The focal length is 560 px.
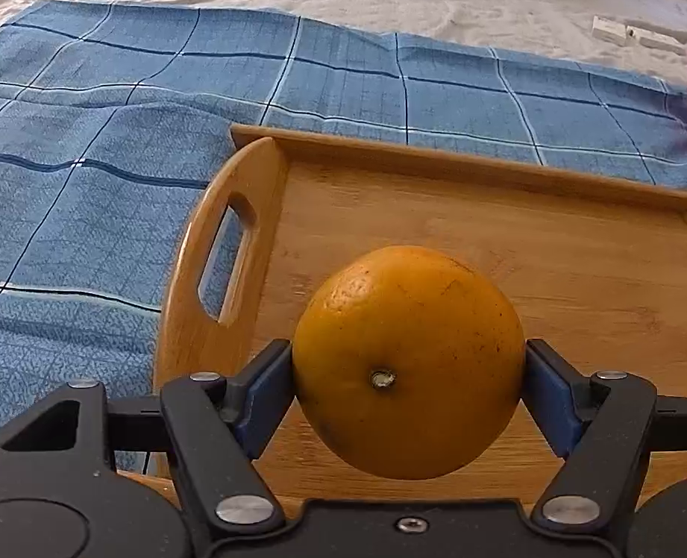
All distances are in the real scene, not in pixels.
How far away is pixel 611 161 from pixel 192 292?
0.364 m

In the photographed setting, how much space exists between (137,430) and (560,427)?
8.0cm

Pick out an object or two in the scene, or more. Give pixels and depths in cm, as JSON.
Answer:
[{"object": "blue checked cloth", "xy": [42, 162], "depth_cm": 33.4}]

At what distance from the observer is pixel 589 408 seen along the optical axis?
9.6 cm

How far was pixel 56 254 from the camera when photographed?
27.1cm

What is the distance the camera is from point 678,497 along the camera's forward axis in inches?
2.28

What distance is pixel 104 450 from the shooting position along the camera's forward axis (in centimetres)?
7.8

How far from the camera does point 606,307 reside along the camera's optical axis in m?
0.286

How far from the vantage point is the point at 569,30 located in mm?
752

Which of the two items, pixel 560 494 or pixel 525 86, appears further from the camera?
pixel 525 86

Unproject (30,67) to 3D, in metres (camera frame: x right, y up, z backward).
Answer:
(-0.286, 0.176, -0.413)

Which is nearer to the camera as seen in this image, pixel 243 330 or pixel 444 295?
pixel 444 295

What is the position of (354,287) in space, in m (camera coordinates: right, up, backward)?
(0.003, -0.002, -0.129)

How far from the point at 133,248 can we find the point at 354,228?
0.124m

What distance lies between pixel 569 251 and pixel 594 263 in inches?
0.70

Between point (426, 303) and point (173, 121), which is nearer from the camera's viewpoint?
point (426, 303)

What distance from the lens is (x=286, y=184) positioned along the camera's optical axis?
0.337 meters

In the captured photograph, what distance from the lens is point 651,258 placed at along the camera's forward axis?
0.323 meters
